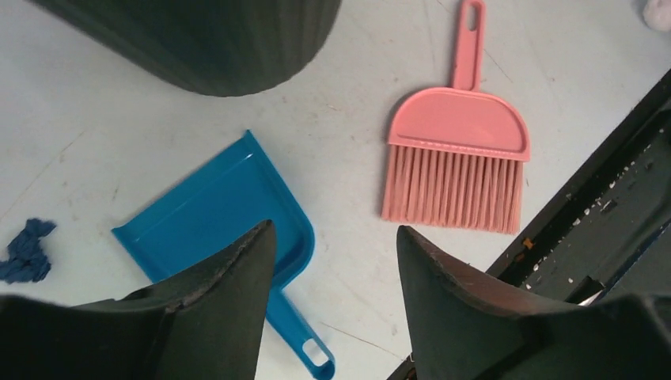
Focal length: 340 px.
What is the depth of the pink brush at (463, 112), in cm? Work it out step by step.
Real size ≈ 10.5 cm
Endpoints: (399, 106), (521, 119)
Apparent size = √((521 − 399)² + (119 − 106)²) = 123 px
Depth = focal length × real size / apparent size = 340 × 10.5 / 123 = 29.0 cm
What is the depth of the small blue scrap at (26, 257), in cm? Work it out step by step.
Real size ≈ 4.6 cm
Endpoints: (23, 282), (31, 218)
Apparent size = √((31 − 23)² + (282 − 218)²) = 64 px
Depth = focal length × real size / apparent size = 340 × 4.6 / 64 = 24.4 cm
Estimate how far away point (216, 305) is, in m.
0.080
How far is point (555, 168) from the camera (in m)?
0.293
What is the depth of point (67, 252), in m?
0.257
